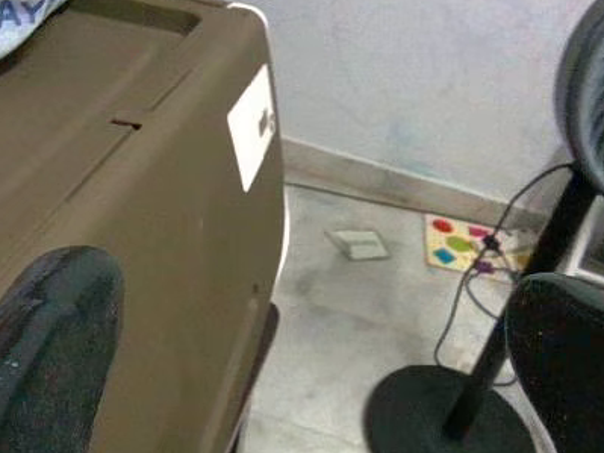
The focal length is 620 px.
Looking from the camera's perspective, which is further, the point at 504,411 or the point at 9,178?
the point at 504,411

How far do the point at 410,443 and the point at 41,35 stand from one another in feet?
2.725

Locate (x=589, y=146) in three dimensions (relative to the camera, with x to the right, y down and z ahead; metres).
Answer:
(0.275, -0.076, 0.603)

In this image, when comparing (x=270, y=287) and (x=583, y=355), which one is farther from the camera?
(x=270, y=287)

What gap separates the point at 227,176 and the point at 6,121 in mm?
115

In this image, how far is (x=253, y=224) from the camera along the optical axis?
15.54 inches

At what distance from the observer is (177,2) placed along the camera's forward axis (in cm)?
41.1

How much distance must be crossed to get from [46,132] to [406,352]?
3.163 feet

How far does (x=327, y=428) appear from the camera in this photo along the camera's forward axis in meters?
0.987

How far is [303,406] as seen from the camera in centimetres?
100.9

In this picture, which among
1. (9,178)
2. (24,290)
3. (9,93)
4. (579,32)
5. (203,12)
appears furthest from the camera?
(579,32)

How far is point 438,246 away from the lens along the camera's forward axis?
1420 mm

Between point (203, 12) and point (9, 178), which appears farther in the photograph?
point (203, 12)

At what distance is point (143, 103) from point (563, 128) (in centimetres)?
46.2

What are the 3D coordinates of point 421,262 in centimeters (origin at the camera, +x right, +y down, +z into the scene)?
(26.0, 8.1, 136.0)

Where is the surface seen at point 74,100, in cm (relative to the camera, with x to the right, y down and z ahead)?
(-11.5, -6.3, 30.9)

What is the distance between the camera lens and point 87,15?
40.0 cm

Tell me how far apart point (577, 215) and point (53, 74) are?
0.627 m

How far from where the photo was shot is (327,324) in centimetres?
116.3

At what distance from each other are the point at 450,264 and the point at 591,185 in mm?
763

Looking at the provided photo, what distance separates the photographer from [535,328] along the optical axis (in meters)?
0.096

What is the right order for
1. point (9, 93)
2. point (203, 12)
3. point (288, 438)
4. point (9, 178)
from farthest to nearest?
point (288, 438) > point (203, 12) > point (9, 93) > point (9, 178)

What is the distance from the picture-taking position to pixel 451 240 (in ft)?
4.733
